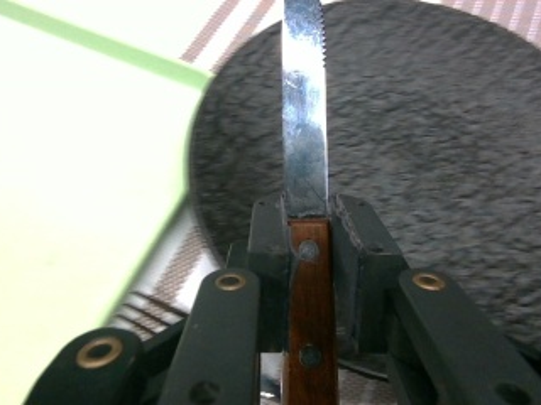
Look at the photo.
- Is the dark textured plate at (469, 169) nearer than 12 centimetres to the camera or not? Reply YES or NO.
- NO.
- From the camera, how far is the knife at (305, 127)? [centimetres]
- 10.2 centimetres.
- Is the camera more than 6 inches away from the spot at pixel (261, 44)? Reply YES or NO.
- YES.
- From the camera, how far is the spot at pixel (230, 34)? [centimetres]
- 24.1 centimetres.
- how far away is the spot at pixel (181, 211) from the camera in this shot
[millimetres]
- 188 millimetres.
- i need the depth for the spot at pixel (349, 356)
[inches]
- 5.0 inches.
